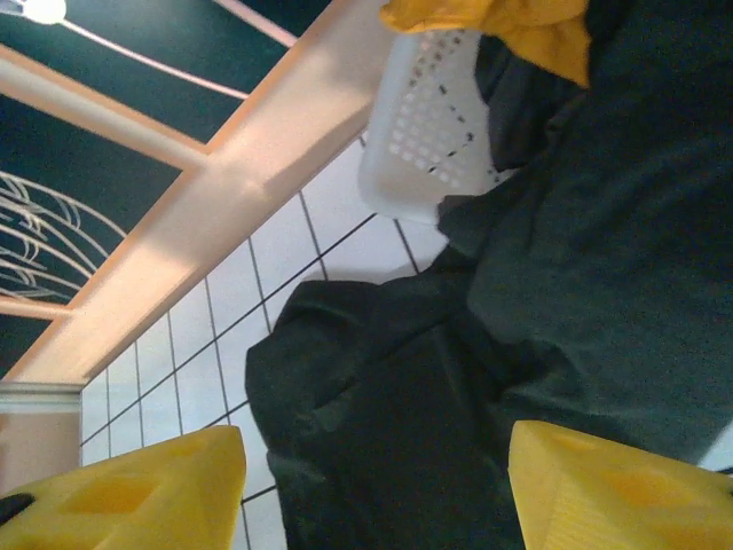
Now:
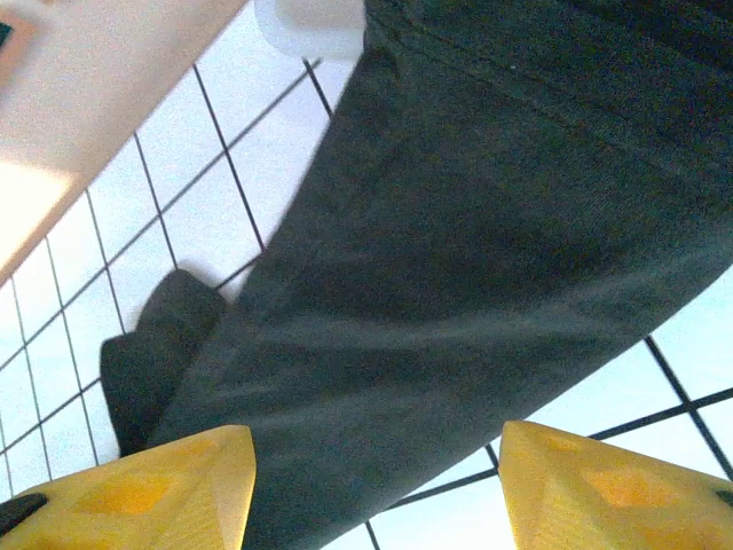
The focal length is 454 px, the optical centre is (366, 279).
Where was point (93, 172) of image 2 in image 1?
[212, 263]
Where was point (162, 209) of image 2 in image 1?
[265, 297]
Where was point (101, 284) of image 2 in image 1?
[209, 353]
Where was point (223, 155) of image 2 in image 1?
[317, 260]
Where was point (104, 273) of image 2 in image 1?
[213, 344]
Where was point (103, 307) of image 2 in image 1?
[209, 372]
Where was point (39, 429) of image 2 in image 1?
hidden
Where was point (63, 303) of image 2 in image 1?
[176, 366]
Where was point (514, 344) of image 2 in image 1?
hidden
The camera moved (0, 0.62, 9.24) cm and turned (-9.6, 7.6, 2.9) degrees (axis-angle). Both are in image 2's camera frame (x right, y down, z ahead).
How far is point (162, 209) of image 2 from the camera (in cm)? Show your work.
Match in image 1: (265, 297)
Lens distortion: small
With the camera's turn undone = (265, 297) rotated by (9.6, -7.6, -2.9) degrees = (198, 227)
Parallax in x = 198 − 162 = 36 px
Pixels from centre = 198 − 366 = -168 px
Depth = (focal length × move right − pixels from centre × move ahead) / parallax = (454 × 0 − (-168) × 9.24) / 36 = (0 − (-1552.32)) / 36 = 1552.32 / 36 = 43.1 cm
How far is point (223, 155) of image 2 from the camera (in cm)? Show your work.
Match in image 1: (317, 260)
Lens distortion: small
With the camera's turn undone = (317, 260) rotated by (9.6, -7.6, -2.9) degrees = (250, 185)
Parallax in y = 185 − 155 = 30 px
Pixels from centre = 185 − 279 = -94 px
Depth = (focal length × move down − pixels from centre × move ahead) / parallax = (454 × 0.62 − (-94) × 9.24) / 30 = (281.48 − (-868.56)) / 30 = 1150.04 / 30 = 38.3 cm
